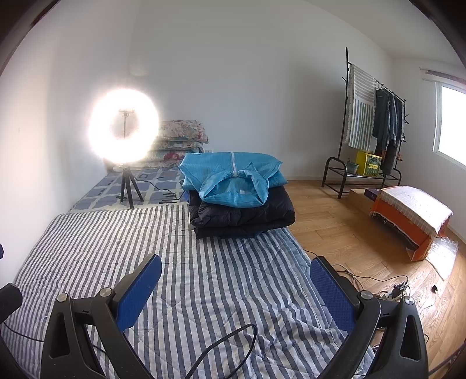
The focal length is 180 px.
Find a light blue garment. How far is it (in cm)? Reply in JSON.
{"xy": [233, 178], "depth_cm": 53.9}
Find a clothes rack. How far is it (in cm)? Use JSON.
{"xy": [344, 115], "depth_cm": 163.6}
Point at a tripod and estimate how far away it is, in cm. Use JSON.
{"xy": [124, 128], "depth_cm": 60.2}
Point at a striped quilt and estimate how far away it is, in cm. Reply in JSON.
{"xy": [203, 276], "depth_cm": 39.3}
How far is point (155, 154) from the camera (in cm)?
116.9
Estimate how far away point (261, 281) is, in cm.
38.4
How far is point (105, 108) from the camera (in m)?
0.54
